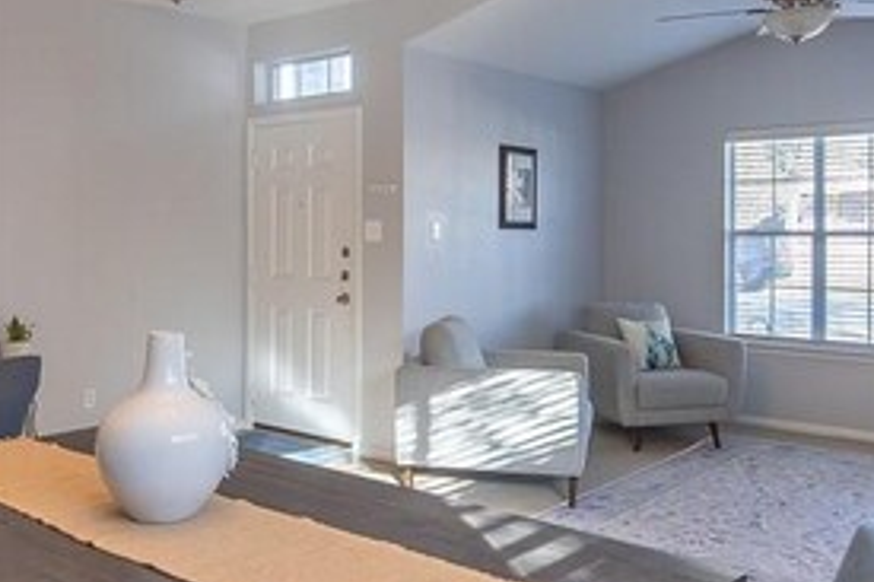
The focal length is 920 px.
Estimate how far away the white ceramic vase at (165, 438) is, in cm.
166.6
